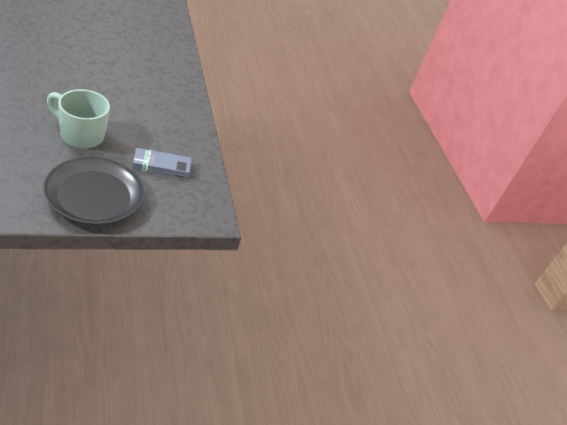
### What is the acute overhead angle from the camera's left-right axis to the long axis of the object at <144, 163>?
1 deg

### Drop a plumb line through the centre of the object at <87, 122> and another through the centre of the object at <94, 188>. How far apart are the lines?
137 mm

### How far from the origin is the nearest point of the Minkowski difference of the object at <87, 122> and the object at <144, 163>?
53 mm

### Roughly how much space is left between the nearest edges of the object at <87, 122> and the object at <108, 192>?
36 mm

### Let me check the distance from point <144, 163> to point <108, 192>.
78 mm

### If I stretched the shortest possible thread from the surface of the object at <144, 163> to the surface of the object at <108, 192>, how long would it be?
17 mm

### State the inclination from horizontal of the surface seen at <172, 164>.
1 deg

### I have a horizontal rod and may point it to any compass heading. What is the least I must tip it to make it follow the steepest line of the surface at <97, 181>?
0 deg

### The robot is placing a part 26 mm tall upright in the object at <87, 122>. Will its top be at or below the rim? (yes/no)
yes

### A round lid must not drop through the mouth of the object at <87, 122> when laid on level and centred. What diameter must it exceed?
67 mm

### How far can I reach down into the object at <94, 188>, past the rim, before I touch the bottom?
12 mm

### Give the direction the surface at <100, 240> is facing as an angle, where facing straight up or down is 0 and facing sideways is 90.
88 deg

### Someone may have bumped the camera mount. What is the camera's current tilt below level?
42 deg

